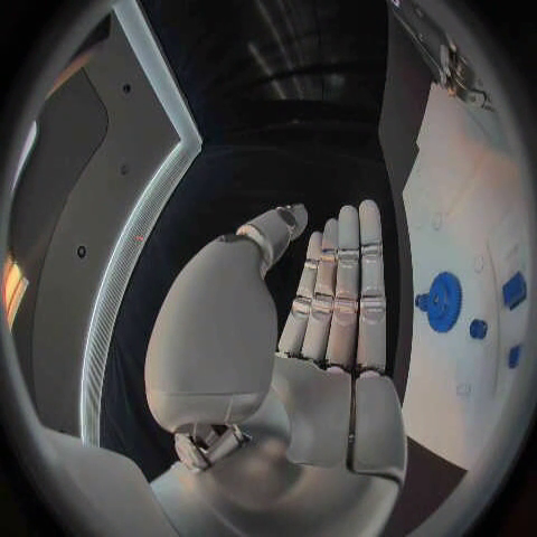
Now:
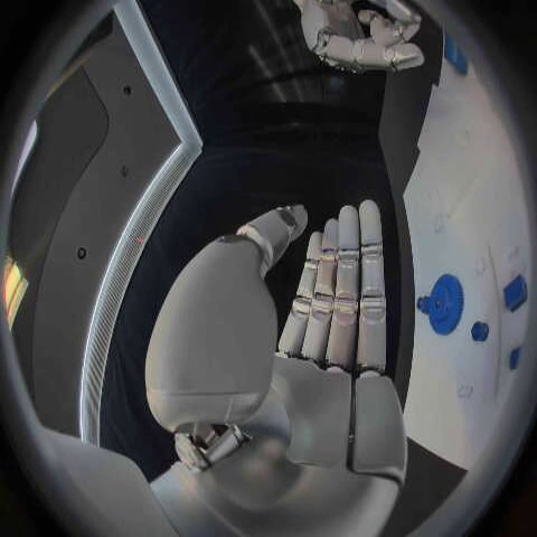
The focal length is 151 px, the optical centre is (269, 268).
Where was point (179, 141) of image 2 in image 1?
[179, 139]
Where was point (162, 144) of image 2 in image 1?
[162, 143]
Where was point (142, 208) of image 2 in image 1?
[142, 207]
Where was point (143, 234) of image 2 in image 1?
[143, 232]
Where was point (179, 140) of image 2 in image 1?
[179, 138]
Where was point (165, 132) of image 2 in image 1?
[164, 130]
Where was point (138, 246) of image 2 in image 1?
[138, 244]
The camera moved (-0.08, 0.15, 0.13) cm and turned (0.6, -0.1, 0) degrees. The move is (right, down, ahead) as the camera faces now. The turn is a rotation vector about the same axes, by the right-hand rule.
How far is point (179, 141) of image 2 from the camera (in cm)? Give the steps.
In image 1: (179, 139)
Lens distortion: too large to triangulate
Estimated depth ~ 121.8 cm
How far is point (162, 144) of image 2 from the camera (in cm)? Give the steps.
In image 1: (162, 143)
Lens distortion: too large to triangulate
Estimated depth ~ 110.3 cm
